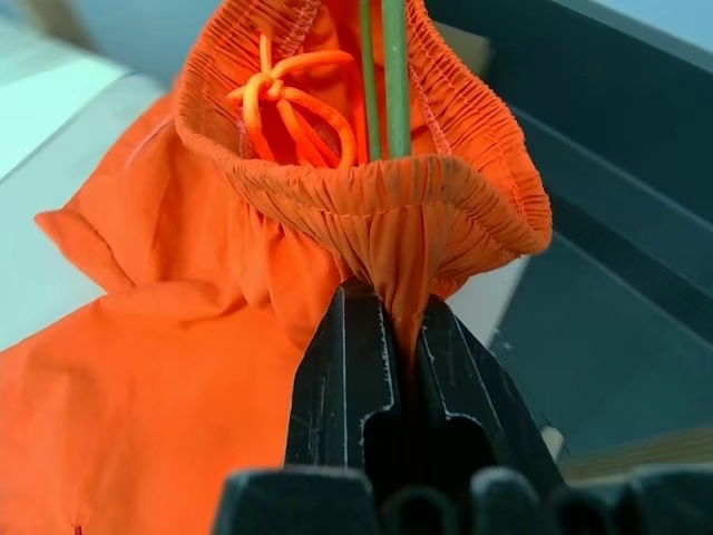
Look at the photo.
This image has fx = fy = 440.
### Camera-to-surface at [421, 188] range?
~0.064 meters

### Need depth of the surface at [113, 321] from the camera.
~0.192 meters

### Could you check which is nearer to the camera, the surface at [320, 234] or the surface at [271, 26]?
The surface at [320, 234]

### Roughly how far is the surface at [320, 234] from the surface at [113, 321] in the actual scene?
~0.155 meters

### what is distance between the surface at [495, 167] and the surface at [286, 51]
~0.078 meters

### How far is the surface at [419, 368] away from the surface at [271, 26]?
~0.124 meters

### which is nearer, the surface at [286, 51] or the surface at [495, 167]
The surface at [495, 167]

